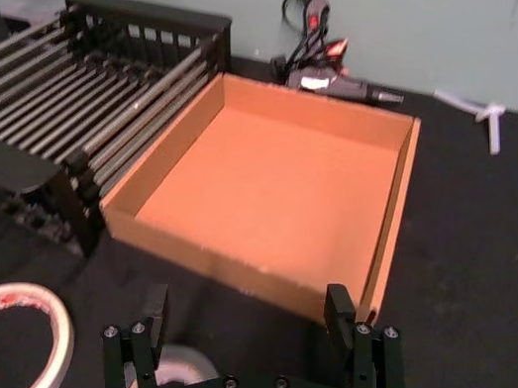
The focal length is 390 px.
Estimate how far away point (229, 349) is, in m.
0.244
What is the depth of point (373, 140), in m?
0.374
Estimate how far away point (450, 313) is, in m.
0.257
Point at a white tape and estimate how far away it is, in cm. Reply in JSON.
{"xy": [19, 294], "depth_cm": 26.7}
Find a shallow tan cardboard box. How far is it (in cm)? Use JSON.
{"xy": [269, 190], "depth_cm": 34.1}
